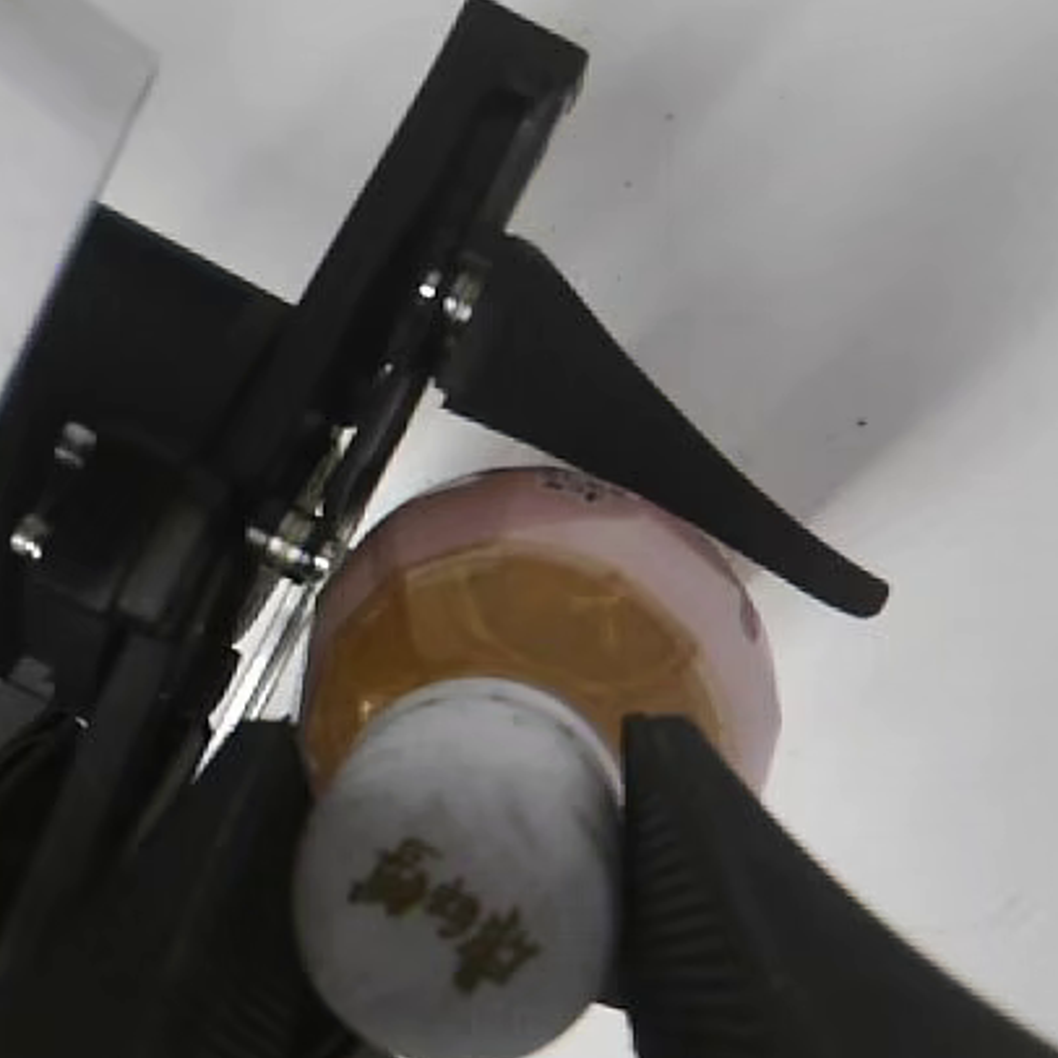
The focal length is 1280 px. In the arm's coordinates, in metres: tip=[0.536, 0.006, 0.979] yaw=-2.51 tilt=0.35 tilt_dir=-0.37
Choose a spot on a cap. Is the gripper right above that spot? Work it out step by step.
Cap: at (452, 879)
Where the gripper would land: (465, 817)
Error right in the image ≈ 0.001 m
Error up in the image ≈ -0.002 m
Image right, in the arm's axes = (cos(yaw), sin(yaw)) = (cos(-2.51), sin(-2.51)) = (-0.807, -0.590)
Image up, in the arm's axes = (-sin(yaw), cos(yaw)) = (0.590, -0.807)
Move = error right × image right + error up × image up = 0.001 × (-0.807, -0.590) + (-0.002) × (0.590, -0.807) = (-0.002, 0.001) m
Target = tip + move = (0.536, 0.006) + (-0.002, 0.001) = (0.534, 0.007) m
Distance to move = √((-0.002)² + 0.001²) = 0.002 m
Lined up (within 0.02 m)? 0.002 < 0.02, so yes
